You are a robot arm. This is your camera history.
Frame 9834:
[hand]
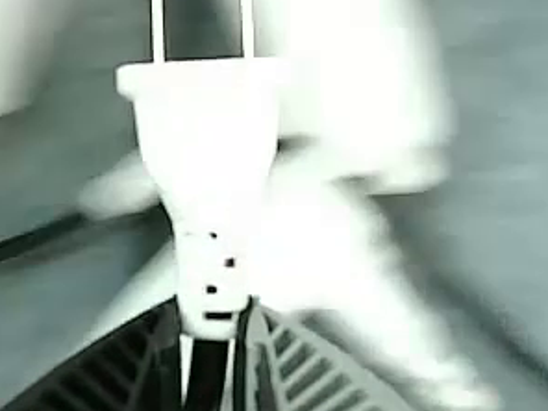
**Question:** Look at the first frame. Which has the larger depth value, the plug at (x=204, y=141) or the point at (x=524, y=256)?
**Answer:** point at (x=524, y=256)

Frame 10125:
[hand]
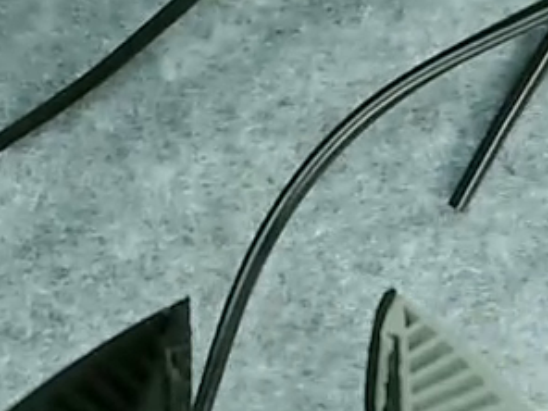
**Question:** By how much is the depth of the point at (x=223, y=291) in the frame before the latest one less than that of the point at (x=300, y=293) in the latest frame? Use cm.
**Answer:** 5.7

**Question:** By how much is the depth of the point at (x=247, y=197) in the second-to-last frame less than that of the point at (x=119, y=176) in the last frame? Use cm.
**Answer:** 5.0

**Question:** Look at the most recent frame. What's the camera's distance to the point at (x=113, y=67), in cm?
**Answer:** 15.3

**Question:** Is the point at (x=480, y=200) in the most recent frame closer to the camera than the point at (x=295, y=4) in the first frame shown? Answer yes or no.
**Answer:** No.

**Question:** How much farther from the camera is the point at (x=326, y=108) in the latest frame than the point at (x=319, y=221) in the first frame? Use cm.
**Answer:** 2.7

